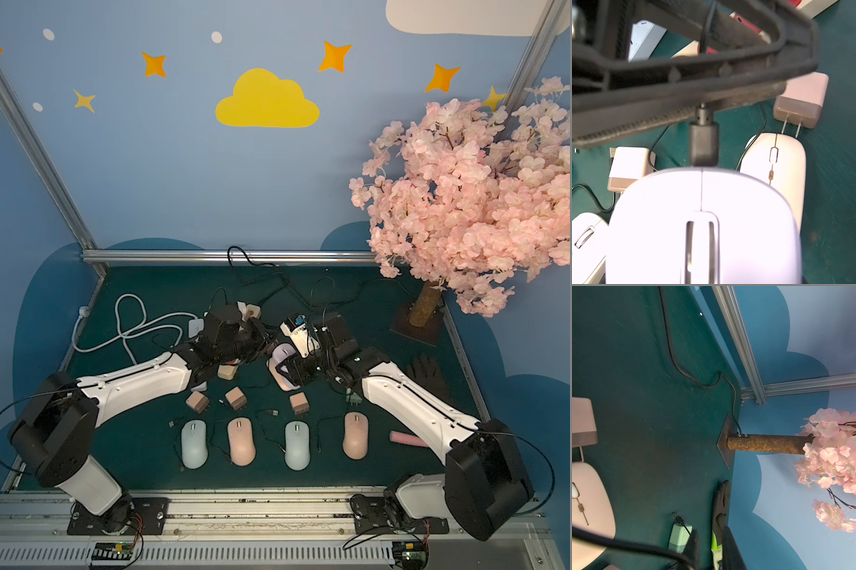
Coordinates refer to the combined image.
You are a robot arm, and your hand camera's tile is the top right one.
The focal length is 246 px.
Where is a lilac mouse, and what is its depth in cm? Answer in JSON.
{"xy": [702, 268], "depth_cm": 6.7}
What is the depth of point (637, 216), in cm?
7.4
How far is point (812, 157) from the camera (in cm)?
23.6
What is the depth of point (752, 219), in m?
0.072
